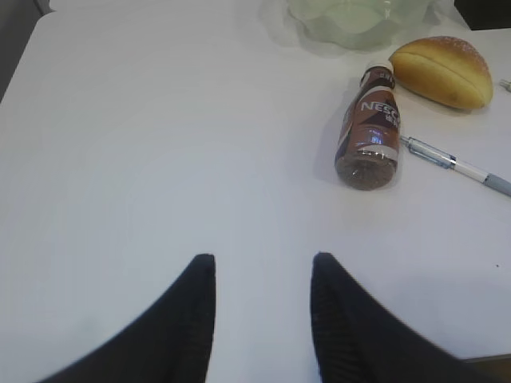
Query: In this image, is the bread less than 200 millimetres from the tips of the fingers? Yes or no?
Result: No
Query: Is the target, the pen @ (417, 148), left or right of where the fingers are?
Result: Right
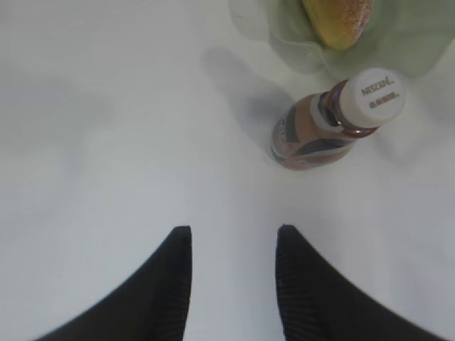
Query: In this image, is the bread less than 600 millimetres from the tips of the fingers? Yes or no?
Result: Yes
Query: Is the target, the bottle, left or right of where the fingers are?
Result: Right
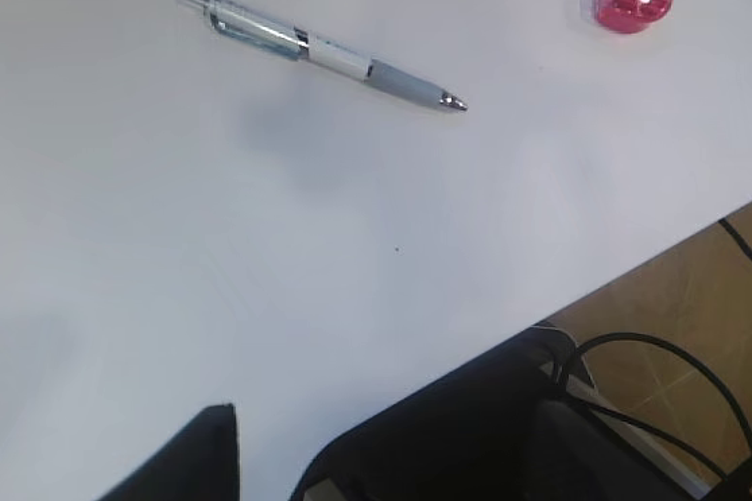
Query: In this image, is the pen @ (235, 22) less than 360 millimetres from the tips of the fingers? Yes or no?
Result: Yes
